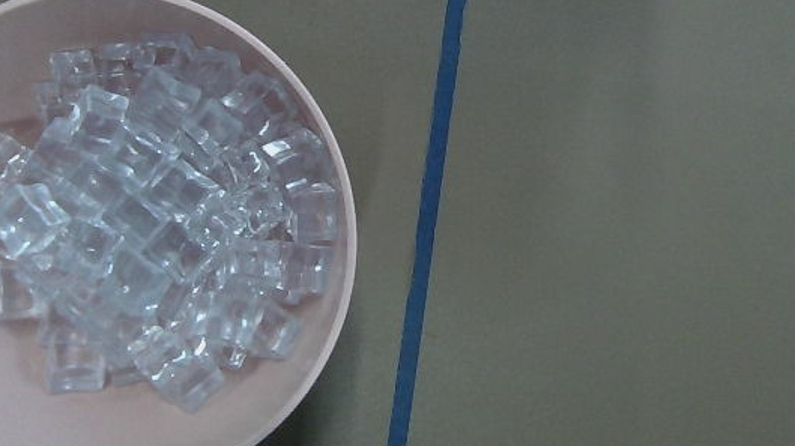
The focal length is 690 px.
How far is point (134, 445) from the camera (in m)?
0.306
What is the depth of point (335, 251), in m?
0.314
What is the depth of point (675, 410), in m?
0.368
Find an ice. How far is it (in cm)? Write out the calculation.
Position in the image: (9, 299)
Endpoints: (13, 263), (13, 319)
Size in pixels = 319 - 263 = 56 px
Actual size ≈ 2.6 cm
Depth = focal length × actual size / size in pixels = 690 × 2.6 / 56 = 32.0 cm
